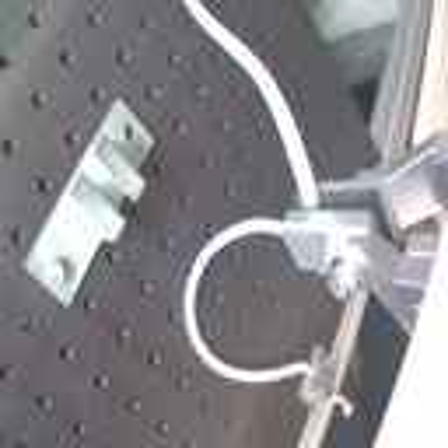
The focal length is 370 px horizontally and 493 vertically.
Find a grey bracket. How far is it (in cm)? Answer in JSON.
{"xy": [89, 204], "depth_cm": 16.9}
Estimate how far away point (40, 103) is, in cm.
18.2
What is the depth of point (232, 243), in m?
0.258
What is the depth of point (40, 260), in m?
0.177
